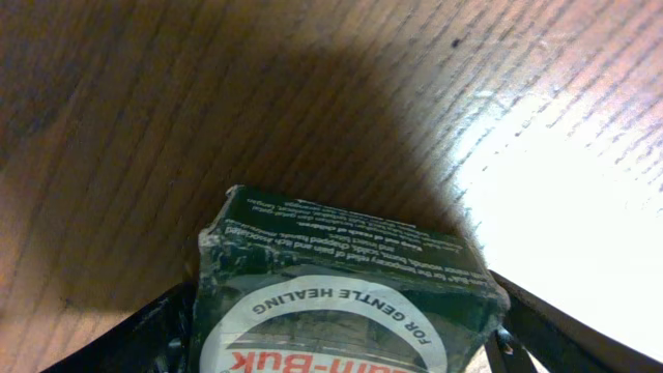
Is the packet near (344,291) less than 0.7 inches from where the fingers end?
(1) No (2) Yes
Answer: (1) No
